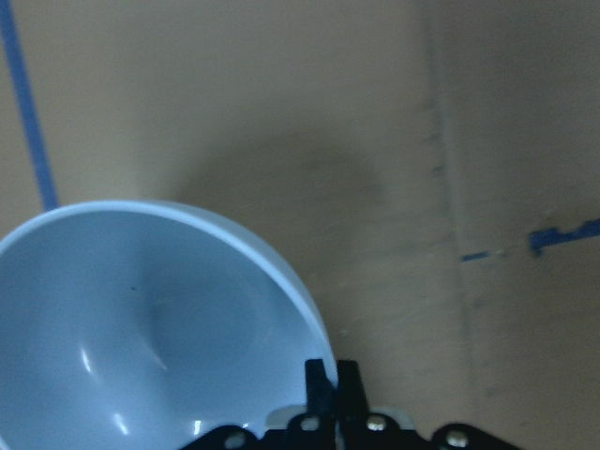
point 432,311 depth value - 26.3 cm
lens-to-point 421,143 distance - 25.1 cm
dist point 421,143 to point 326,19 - 8.8 cm
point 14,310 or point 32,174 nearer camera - point 14,310
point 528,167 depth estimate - 25.1 cm
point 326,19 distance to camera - 24.2 cm
